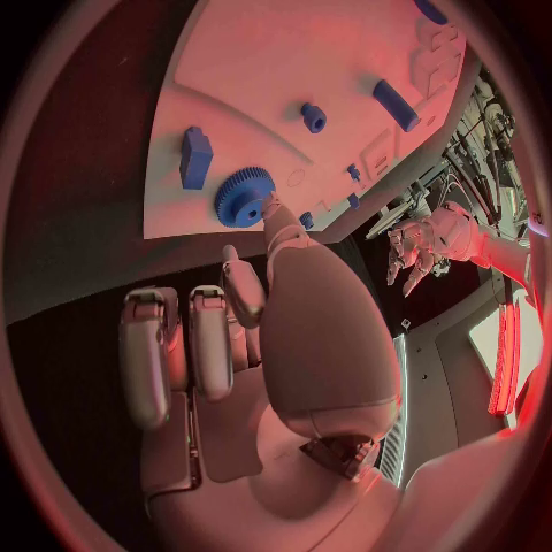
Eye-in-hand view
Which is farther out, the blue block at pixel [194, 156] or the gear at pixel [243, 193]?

the gear

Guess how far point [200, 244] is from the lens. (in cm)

18.5 cm

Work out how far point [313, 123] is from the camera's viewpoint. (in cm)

7.5 cm

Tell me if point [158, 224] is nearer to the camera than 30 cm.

yes

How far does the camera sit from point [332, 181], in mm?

203 mm

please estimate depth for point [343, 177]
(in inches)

8.1 in

